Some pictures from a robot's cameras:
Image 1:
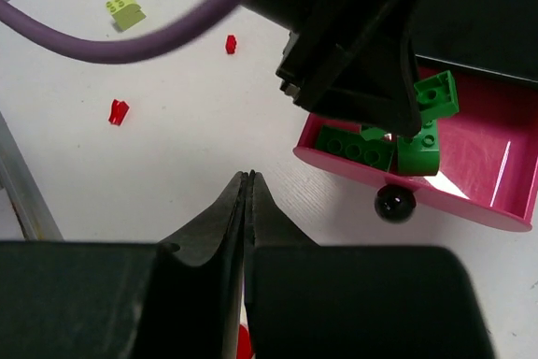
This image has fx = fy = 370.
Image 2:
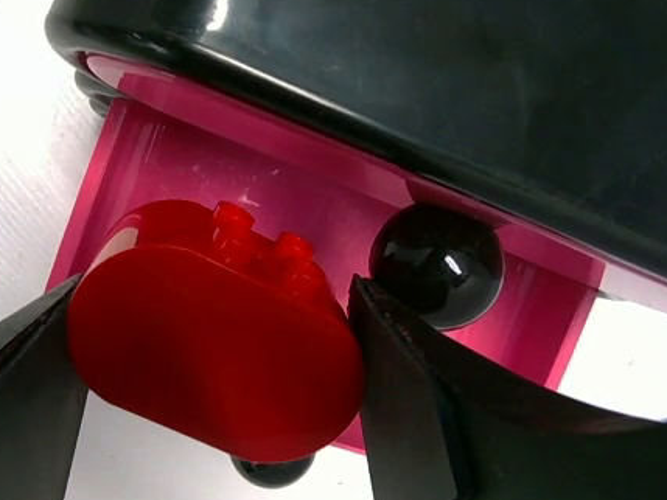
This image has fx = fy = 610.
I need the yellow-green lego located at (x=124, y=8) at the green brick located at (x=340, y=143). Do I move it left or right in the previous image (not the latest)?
right
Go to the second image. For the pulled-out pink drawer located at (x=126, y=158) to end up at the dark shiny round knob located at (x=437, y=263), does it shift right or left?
right
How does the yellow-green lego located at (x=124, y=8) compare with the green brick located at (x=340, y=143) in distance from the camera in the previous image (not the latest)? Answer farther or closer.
farther
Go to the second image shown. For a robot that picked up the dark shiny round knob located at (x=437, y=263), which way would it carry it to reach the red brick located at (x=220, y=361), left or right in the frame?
left
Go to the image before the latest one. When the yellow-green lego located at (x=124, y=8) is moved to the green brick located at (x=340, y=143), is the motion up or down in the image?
down
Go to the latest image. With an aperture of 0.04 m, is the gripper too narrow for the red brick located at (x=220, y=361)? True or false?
True
